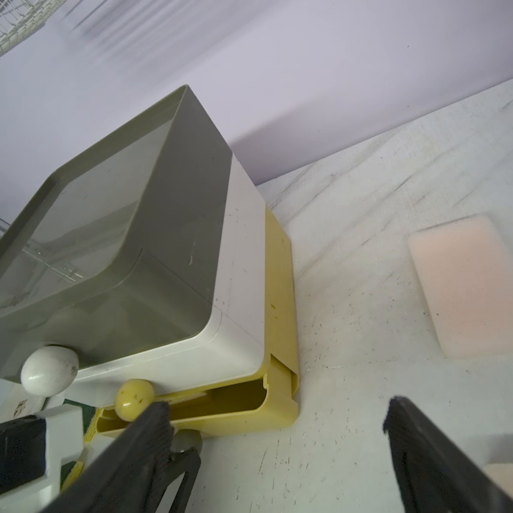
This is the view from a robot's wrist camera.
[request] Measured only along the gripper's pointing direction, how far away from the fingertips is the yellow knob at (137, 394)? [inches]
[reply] Approximately 3.4 inches.
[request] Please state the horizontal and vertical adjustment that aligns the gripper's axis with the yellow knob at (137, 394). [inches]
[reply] Left: 4.2 inches; down: 4.0 inches.
